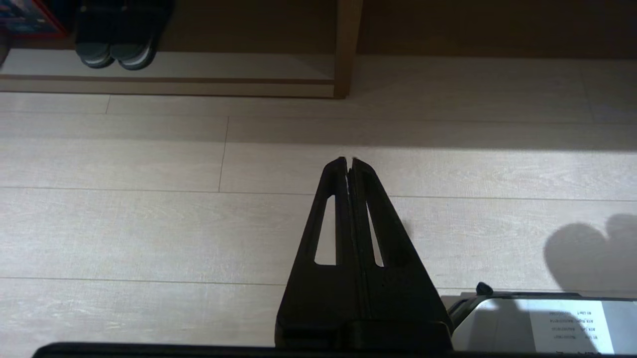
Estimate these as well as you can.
the point at [609, 65] depth (from camera) = 32.7 inches
camera range to the point at [66, 139] = 30.4 inches
the point at [79, 77] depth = 29.4 inches
depth reading for the point at [394, 165] = 29.6 inches
the point at [120, 275] camera range = 26.5 inches
the point at [468, 272] camera depth = 26.6 inches
measured depth of the point at [507, 170] = 29.4 inches
